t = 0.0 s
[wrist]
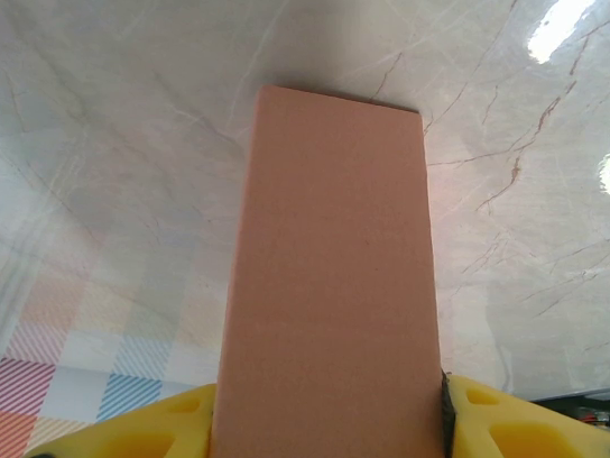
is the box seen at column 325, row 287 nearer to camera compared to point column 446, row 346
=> yes
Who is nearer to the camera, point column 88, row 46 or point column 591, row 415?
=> point column 88, row 46
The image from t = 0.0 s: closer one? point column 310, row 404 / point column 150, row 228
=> point column 310, row 404
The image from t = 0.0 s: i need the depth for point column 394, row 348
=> 8.1cm
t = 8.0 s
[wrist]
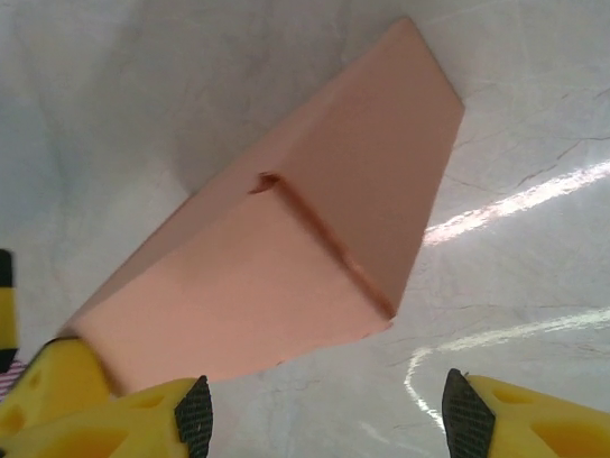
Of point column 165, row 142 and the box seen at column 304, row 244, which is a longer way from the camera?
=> point column 165, row 142
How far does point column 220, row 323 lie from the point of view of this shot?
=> 11.7cm
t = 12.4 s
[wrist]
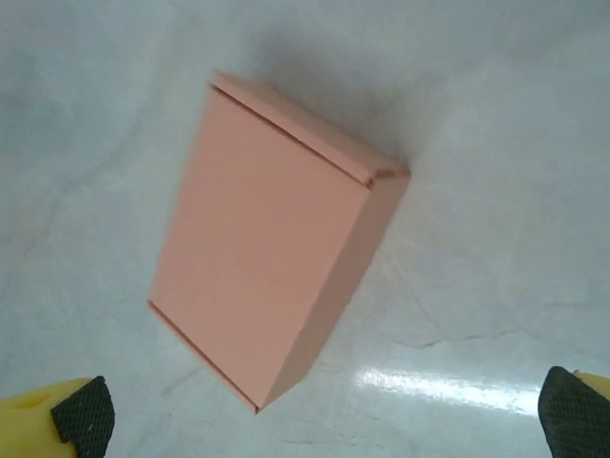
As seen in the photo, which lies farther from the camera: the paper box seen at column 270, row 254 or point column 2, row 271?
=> point column 2, row 271
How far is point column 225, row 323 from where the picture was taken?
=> 24.1cm
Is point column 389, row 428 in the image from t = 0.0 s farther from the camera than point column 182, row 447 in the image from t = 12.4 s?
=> no
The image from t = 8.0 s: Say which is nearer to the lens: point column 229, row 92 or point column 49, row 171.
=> point column 229, row 92
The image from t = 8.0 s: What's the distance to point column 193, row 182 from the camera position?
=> 24.4cm
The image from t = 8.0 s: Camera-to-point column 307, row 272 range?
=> 9.0cm
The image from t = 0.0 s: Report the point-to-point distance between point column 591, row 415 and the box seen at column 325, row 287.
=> 47.3cm
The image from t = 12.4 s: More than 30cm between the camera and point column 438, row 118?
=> no
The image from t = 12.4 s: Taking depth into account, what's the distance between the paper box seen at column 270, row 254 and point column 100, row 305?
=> 26.0cm
